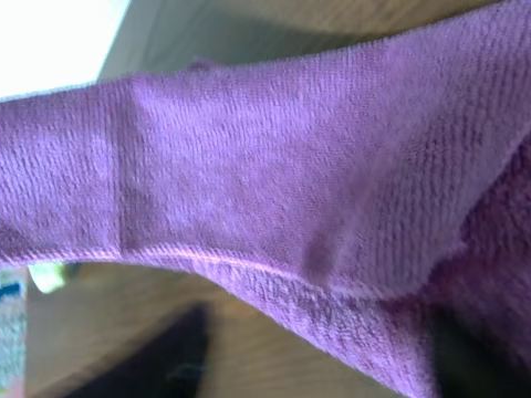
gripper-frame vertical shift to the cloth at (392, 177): 3.2 centimetres up
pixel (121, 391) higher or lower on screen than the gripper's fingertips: lower
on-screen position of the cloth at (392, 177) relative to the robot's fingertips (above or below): above
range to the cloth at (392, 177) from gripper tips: 4.9 centimetres
